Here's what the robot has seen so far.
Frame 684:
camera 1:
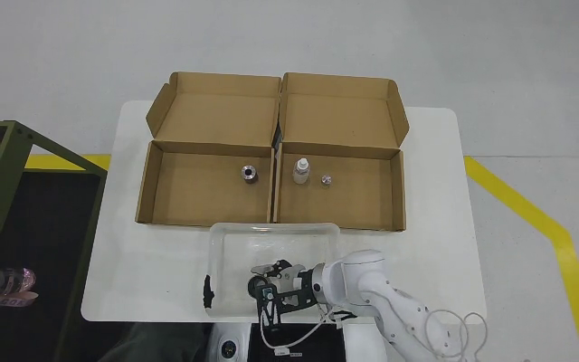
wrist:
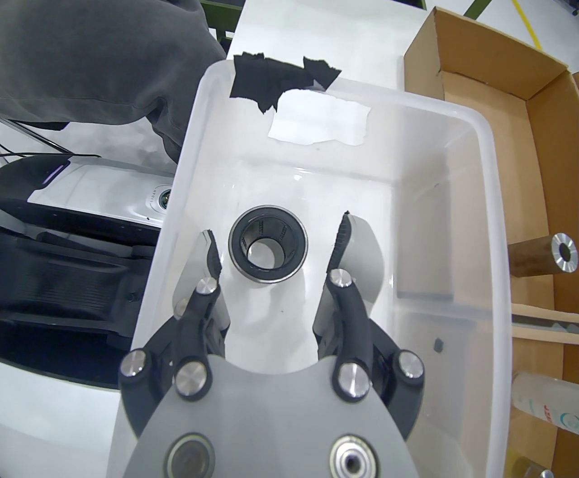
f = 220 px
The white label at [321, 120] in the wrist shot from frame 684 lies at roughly 0.16 metres from the camera.
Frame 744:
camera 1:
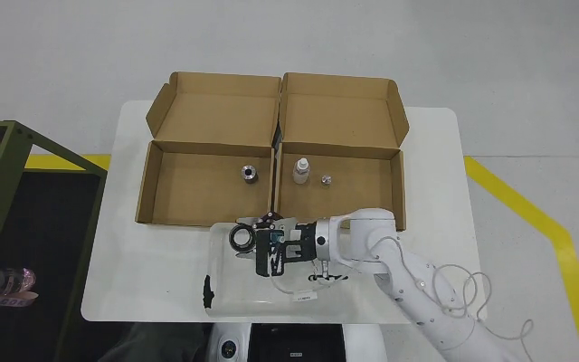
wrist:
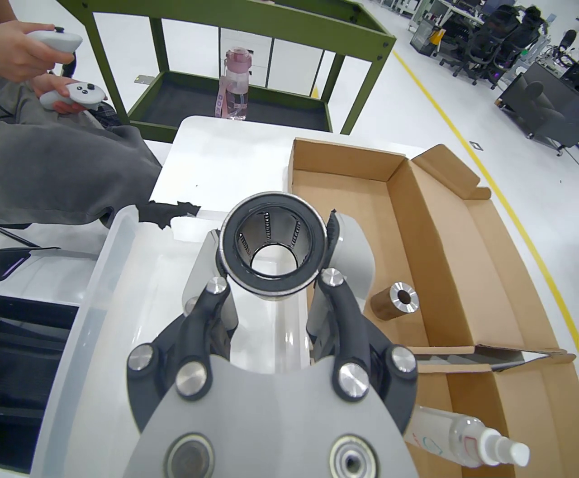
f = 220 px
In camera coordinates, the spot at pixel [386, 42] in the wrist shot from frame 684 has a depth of 0.29 metres.
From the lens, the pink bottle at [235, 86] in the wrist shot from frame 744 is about 0.68 metres away.
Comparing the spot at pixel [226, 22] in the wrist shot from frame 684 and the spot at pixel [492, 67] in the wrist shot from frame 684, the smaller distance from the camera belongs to the spot at pixel [492, 67] in the wrist shot from frame 684.
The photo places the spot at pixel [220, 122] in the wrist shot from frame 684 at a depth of 0.17 metres.
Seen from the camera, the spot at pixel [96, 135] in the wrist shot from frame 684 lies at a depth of 0.81 metres.
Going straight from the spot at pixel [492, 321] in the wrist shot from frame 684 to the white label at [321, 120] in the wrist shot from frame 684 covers 0.17 metres.
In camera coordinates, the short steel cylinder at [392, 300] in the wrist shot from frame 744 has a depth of 0.26 metres.
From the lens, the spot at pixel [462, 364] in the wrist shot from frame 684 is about 0.12 metres away.
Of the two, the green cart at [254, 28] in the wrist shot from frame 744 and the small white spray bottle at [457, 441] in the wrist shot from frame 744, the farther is the green cart.
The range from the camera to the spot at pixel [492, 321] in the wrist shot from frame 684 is 0.11 metres.
